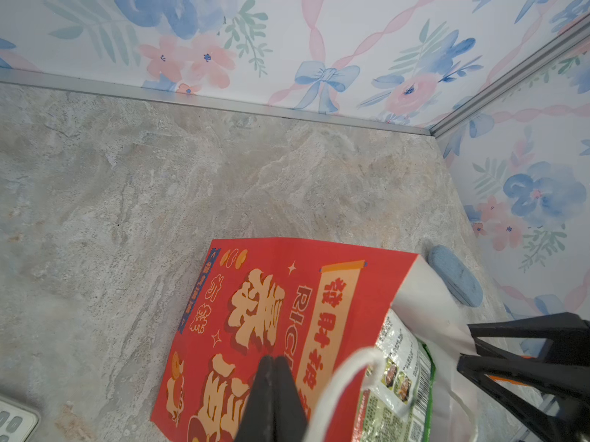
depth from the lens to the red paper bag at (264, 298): 207mm
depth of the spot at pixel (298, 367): 156mm
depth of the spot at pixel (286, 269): 206mm
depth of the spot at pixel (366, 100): 622mm
